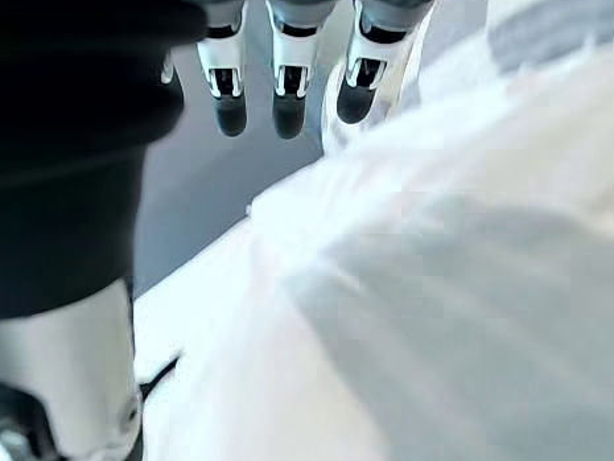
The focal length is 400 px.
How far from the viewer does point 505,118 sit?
239mm

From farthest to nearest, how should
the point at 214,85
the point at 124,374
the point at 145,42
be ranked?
the point at 214,85 → the point at 124,374 → the point at 145,42

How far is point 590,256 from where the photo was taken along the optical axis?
5.75 inches

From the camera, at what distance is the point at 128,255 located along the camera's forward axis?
67 mm

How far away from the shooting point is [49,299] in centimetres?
5.9

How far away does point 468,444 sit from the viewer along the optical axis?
4.86 inches

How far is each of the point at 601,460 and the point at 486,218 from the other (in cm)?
10.2

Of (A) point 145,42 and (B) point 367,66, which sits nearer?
(A) point 145,42

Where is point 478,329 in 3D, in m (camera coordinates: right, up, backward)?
(0.059, -0.034, -0.145)

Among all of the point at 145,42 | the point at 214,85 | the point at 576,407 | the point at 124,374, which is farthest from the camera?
the point at 214,85

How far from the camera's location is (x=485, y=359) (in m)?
0.140

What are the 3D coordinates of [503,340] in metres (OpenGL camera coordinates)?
(0.065, -0.037, -0.141)

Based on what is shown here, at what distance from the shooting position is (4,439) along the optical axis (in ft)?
0.230

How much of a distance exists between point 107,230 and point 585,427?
12.6cm

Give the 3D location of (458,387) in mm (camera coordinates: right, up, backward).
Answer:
(49, -52, -138)

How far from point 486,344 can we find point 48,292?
0.135 metres

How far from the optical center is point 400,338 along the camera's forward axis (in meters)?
0.152

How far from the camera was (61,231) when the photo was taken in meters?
0.054

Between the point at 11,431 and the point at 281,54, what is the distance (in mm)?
153

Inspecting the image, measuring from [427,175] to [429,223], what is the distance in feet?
0.131

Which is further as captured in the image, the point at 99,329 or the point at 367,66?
the point at 367,66

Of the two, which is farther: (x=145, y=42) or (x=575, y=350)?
(x=575, y=350)
